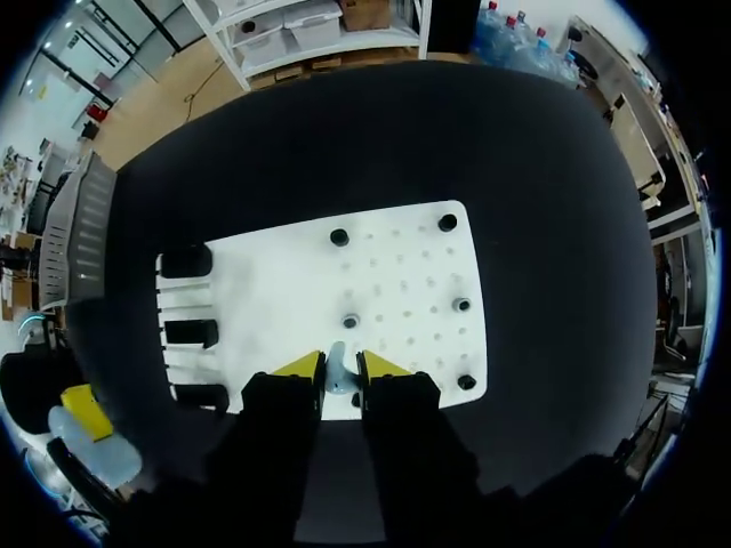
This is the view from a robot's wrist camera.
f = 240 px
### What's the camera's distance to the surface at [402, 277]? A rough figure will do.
7in

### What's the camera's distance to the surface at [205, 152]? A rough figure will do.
8in

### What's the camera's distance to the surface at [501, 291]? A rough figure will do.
6in

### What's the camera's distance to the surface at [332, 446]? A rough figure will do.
6in

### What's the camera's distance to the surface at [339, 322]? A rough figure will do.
7in

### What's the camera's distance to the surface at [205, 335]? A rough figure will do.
6in

